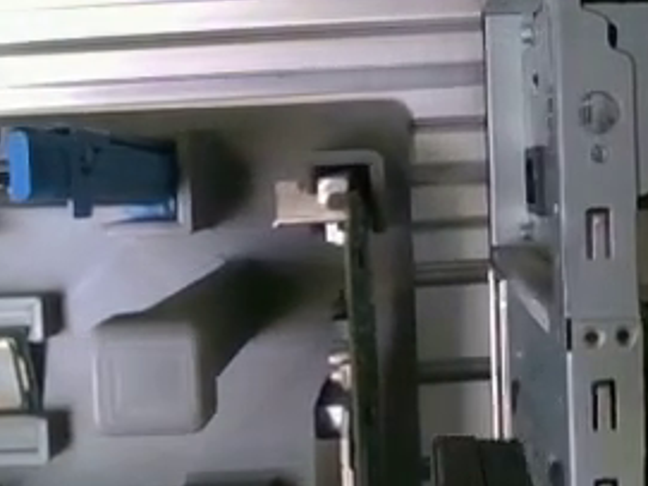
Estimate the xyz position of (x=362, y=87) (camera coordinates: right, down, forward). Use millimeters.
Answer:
(16, -62, 375)

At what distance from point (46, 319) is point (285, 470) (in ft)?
0.361

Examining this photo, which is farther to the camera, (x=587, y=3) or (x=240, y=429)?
(x=240, y=429)

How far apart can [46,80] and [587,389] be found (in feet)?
0.870

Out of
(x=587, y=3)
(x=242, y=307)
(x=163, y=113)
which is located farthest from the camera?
(x=163, y=113)

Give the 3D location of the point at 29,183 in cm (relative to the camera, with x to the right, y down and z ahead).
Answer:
(-6.6, -1.4, 22.0)

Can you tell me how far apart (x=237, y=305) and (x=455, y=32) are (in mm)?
137

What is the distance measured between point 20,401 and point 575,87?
0.884 feet

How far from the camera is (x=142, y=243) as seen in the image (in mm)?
380

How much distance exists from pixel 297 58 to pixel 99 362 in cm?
17.4

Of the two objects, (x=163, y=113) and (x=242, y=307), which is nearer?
(x=242, y=307)

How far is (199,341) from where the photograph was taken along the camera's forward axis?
9.57 inches

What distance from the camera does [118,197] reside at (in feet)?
0.940

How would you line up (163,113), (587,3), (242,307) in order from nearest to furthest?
1. (587,3)
2. (242,307)
3. (163,113)

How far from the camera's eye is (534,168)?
1.072 ft

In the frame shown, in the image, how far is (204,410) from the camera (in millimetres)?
246

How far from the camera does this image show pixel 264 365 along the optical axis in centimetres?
38.0

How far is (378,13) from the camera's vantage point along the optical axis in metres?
0.372

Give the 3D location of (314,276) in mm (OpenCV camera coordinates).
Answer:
(-3, 13, 376)

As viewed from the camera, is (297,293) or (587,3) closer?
(587,3)

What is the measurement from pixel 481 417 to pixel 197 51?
18.6 cm

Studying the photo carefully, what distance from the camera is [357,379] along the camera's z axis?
30.3cm

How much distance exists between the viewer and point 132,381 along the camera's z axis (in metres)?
0.244
